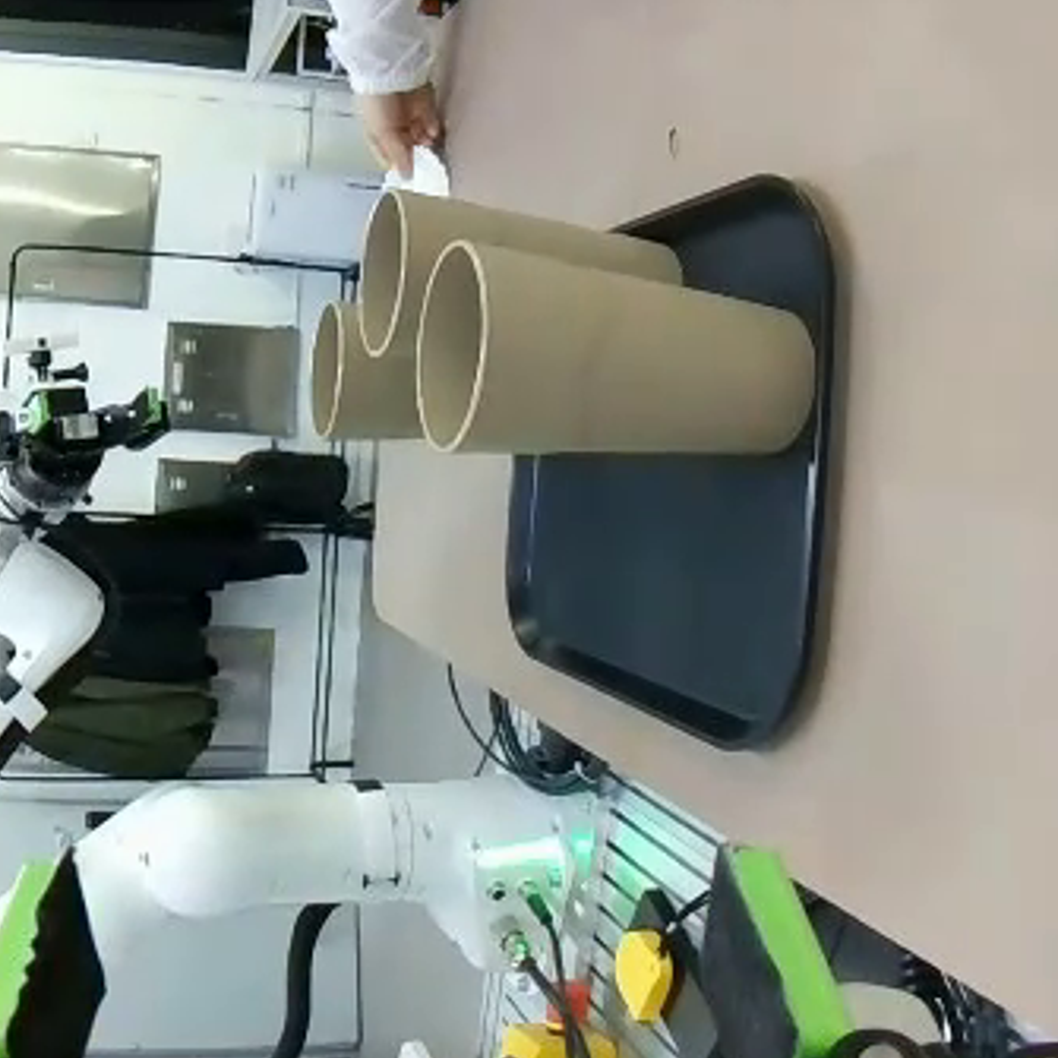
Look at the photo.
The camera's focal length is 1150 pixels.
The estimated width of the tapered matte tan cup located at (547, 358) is 2.7 in.
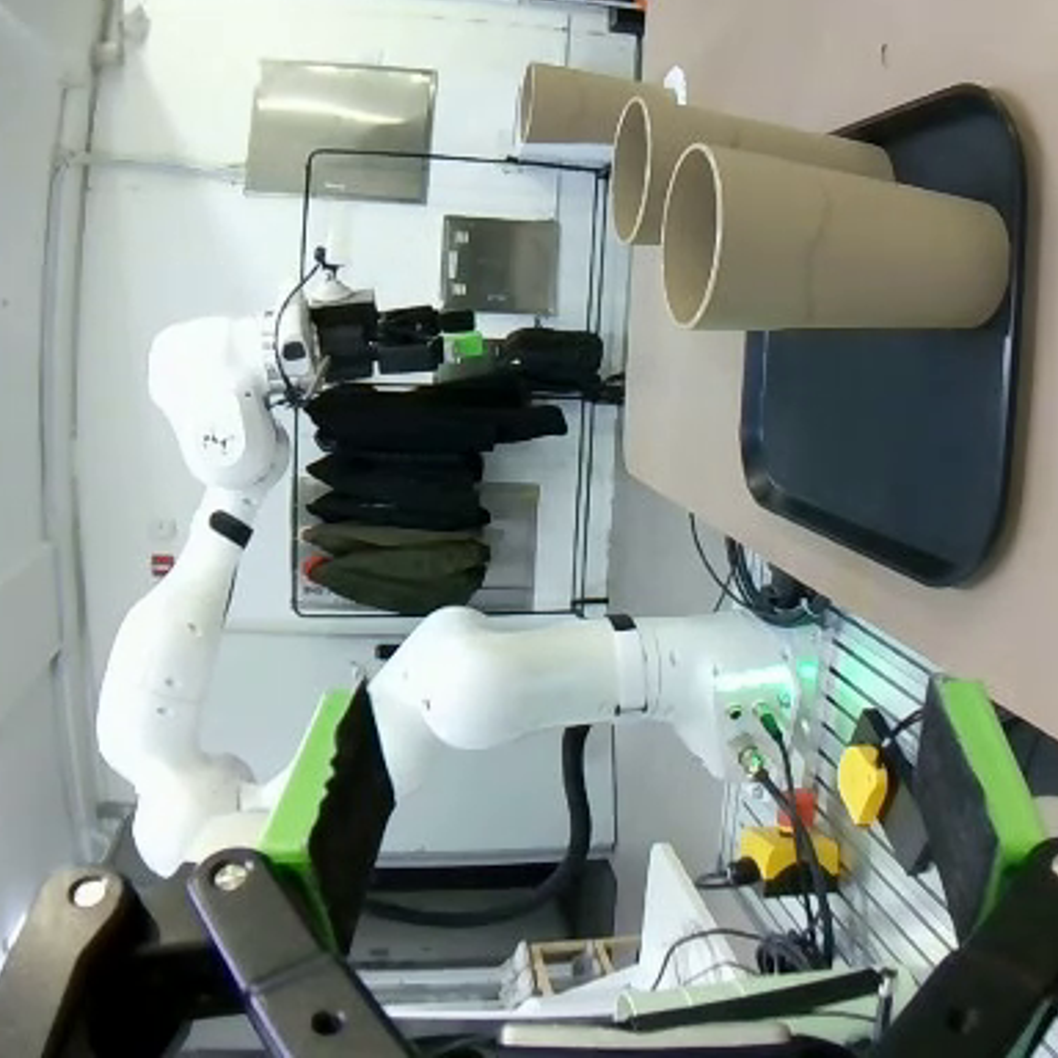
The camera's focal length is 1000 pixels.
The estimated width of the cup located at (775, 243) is 2.8 in.
